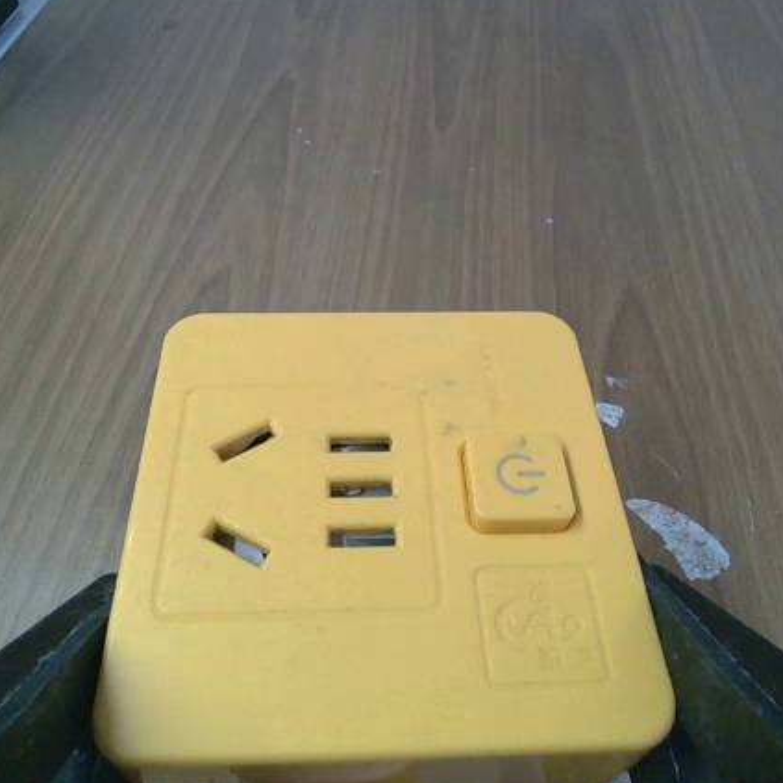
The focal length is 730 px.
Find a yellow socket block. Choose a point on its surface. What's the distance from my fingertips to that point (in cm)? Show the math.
Where the fingertips would meet: pixel (382, 614), depth ~ 9.6 cm
Yellow socket block: pixel (382, 593), depth ~ 7.7 cm
Ahead = object depth - fingertip depth = 7.7 - 9.6 = -1.9 cm
Right of the fingertips ~ 0.0 cm
Down from the fingertips ~ -0.9 cm
Total distance = sqrt(ahead**2 + right**2 + down**2) = sqrt((-1.9)**2 + 0.0**2 + (-0.9)**2) = 2.1 cm
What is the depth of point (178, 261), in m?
0.243
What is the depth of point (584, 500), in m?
0.085
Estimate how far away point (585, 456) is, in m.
0.089
